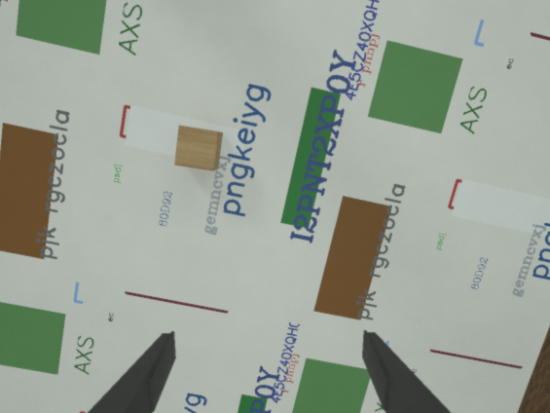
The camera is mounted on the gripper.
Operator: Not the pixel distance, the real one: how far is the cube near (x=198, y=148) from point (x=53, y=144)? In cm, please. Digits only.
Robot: 9.9
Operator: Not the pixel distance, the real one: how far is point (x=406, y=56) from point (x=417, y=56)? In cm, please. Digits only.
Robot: 0.7
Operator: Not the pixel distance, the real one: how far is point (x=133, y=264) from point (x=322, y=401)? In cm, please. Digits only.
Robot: 17.0
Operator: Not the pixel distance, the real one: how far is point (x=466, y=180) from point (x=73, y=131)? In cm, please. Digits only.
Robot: 25.8
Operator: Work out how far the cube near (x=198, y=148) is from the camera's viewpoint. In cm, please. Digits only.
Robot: 20.6
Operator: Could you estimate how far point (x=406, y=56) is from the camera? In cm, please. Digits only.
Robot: 22.2
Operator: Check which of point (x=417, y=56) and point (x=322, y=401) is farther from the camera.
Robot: point (x=322, y=401)
